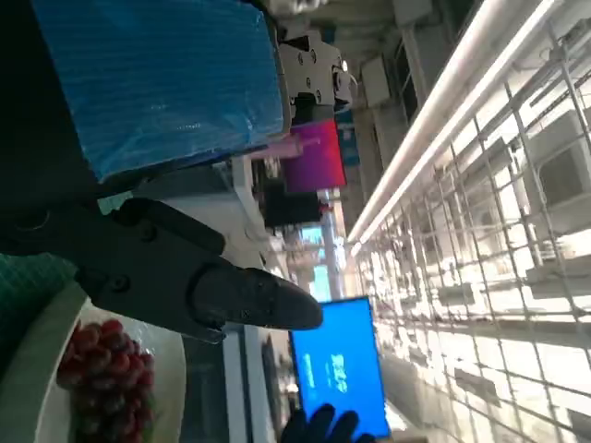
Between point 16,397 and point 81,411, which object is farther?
point 81,411

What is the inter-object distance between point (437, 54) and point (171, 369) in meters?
4.244

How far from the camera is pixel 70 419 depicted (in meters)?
0.298

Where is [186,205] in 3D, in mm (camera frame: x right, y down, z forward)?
(-562, -96, 1883)

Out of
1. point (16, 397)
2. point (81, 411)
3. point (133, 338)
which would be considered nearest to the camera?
point (16, 397)

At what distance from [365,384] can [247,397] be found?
0.445m

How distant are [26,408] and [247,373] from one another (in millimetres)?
1221

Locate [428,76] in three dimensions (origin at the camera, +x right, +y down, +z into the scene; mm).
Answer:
(1396, -1541, 3754)

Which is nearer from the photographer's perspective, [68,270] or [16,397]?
[16,397]

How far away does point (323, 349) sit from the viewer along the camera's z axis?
1.394 metres

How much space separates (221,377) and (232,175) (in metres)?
0.901

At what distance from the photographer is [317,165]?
2.051m

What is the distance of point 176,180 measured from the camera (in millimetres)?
1911

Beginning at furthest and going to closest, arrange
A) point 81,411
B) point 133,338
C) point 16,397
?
point 133,338 > point 81,411 > point 16,397

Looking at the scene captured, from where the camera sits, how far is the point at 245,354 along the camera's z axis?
1360 millimetres

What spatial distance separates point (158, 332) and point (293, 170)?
1.685 m

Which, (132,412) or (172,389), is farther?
(172,389)

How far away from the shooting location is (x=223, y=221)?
2.196 meters

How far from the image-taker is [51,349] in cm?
23.2

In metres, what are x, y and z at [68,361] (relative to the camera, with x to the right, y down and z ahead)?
(-0.167, 0.102, 0.266)

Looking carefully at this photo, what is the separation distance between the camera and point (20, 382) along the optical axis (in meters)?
0.216

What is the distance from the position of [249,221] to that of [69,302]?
1.906 meters

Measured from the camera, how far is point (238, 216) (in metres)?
2.091
